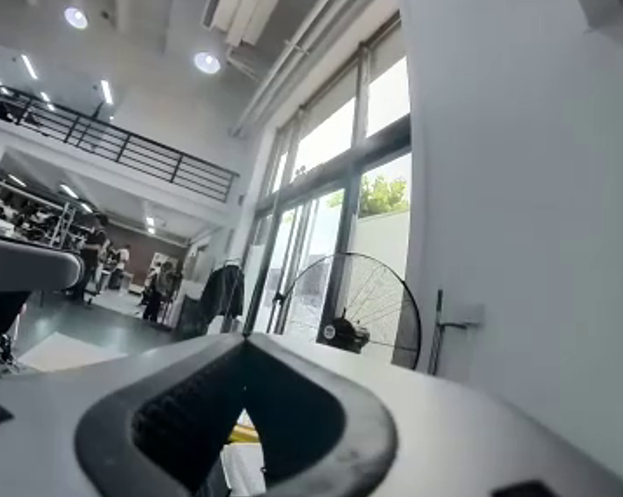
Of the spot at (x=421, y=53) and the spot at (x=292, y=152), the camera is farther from the spot at (x=292, y=152).
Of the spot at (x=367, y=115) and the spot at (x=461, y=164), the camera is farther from the spot at (x=367, y=115).
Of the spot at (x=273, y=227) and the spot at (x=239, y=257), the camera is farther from the spot at (x=239, y=257).
